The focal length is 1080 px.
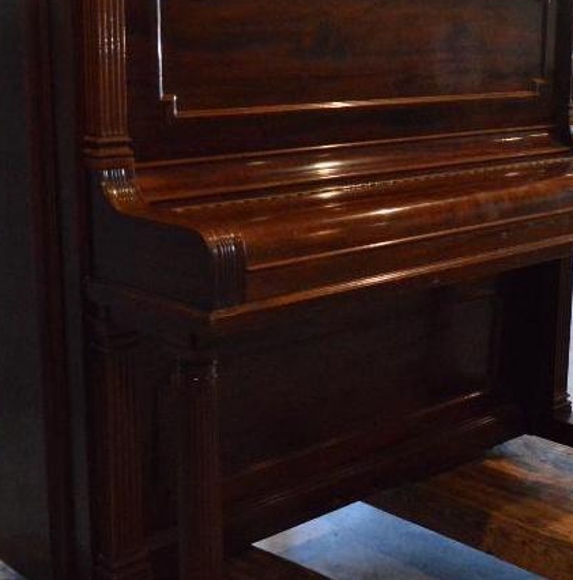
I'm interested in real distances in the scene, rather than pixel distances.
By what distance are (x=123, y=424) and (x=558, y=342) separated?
1.31 meters

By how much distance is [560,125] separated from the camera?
2.50 m

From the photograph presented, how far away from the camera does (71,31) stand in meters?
1.61

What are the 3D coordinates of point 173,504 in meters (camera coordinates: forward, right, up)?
(1.96, -0.20, -0.39)

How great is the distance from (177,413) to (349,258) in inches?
13.4

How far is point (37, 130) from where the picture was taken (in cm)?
168

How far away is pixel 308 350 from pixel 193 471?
60 cm

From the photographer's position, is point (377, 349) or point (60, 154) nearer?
point (60, 154)

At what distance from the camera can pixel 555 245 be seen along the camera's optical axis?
1979mm

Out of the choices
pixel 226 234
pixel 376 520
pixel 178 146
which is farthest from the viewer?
pixel 376 520

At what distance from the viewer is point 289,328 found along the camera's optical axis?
2.06m

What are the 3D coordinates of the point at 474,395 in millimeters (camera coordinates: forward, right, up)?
(2621, 457, -257)

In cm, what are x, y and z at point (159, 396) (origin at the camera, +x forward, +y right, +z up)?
(188, -22, -18)

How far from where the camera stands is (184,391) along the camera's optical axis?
157 centimetres

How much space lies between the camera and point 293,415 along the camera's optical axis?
2.17 metres

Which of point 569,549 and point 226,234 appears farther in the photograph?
point 569,549

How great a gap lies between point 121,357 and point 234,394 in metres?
0.35

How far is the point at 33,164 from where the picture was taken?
1.69 meters

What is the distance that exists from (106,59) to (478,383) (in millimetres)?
1375

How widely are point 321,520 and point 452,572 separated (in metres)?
0.39

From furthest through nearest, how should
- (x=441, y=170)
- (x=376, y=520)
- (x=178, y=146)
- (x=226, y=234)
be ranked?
(x=376, y=520) → (x=441, y=170) → (x=178, y=146) → (x=226, y=234)

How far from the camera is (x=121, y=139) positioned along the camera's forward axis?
1.65 metres

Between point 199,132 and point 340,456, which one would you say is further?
point 340,456
